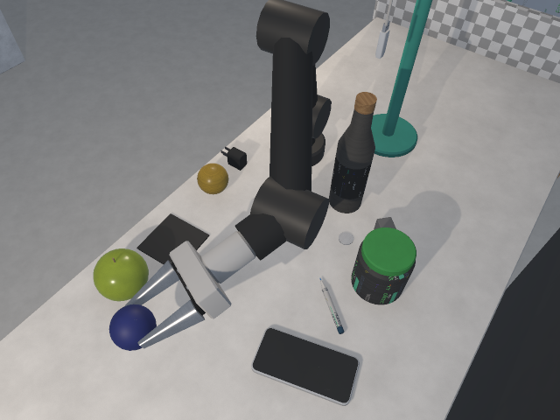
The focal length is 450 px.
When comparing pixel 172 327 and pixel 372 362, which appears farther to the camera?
pixel 372 362

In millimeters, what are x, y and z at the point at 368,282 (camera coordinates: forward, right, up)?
(653, 129, -105)

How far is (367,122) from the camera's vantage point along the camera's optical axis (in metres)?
0.658

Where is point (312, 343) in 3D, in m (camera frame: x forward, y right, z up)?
(0.647, 0.047, -0.192)

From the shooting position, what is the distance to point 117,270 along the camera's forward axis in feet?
2.110

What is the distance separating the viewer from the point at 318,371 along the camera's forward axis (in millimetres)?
623

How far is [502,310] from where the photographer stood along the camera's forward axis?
1.467 meters

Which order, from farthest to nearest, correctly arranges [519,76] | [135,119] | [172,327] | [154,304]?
[135,119]
[519,76]
[154,304]
[172,327]

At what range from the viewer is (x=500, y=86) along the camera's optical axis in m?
1.045

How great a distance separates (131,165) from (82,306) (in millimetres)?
1518

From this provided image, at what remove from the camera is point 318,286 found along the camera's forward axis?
28.09 inches

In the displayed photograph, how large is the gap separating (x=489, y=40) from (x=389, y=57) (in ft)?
0.788

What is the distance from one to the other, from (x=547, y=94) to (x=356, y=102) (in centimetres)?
64.4

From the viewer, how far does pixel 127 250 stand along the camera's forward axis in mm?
673

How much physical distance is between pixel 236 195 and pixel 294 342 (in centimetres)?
29.9

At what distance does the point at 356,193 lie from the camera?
765mm

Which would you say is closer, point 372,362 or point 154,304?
point 372,362
